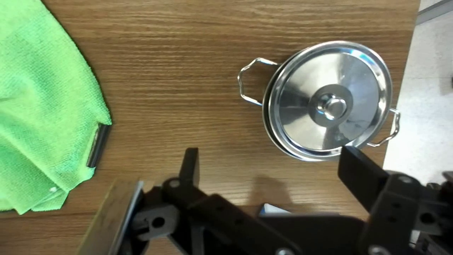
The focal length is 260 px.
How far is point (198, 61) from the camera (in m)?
0.23
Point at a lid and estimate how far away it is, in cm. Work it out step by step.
Pixel: (300, 83)
Opposite edges: (269, 124), (389, 74)
Apparent size = √((389 - 269)² + (124 - 74)²) = 130 px
Real size ≈ 10.8 cm
Depth = focal length × real size / apparent size = 260 × 10.8 / 130 = 21.6 cm
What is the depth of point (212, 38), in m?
0.22
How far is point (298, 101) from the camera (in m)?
0.22
